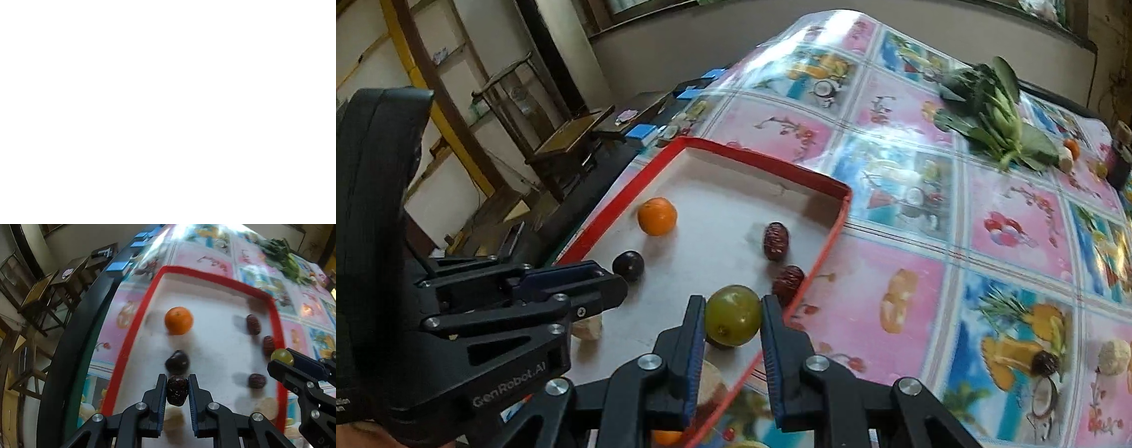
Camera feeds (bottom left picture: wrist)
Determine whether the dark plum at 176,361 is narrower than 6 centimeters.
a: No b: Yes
b
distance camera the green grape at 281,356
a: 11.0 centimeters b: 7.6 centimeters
a
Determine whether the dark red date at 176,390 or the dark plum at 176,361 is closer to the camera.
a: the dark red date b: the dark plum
a
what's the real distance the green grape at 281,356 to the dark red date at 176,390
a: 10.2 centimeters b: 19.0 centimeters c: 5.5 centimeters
a
